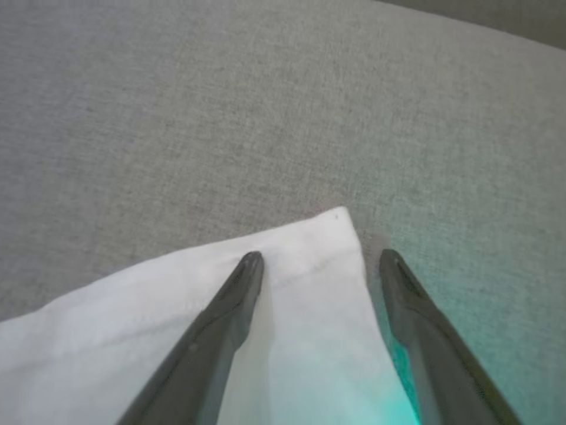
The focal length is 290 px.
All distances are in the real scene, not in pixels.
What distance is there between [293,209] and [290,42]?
0.086m

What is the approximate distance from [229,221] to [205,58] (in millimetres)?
81

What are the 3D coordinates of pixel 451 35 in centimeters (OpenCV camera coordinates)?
(8.5, -9.0, 14.3)

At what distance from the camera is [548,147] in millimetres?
114

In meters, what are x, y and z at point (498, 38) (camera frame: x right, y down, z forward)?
(0.110, -0.090, 0.141)

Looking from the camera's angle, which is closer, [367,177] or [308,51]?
[367,177]

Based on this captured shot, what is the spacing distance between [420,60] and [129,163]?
0.136 metres

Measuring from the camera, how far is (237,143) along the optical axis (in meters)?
0.121

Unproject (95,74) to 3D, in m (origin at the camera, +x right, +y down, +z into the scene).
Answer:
(-0.082, -0.060, 0.140)

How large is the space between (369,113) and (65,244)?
0.417ft

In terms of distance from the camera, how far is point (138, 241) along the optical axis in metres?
0.108

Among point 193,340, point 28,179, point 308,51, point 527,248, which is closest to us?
point 193,340

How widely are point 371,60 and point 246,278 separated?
0.116 metres

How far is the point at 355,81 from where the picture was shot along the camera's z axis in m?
0.133

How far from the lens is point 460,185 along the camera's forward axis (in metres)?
0.109

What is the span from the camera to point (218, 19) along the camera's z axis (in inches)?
5.96

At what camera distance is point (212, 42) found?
0.475 feet

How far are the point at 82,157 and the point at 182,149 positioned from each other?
0.038 metres

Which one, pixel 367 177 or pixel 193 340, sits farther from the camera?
pixel 367 177

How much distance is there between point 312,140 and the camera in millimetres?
120

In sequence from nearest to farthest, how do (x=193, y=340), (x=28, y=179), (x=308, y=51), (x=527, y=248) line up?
(x=193, y=340)
(x=527, y=248)
(x=28, y=179)
(x=308, y=51)

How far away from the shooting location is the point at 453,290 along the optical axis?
9.3cm

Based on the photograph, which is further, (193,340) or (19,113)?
(19,113)
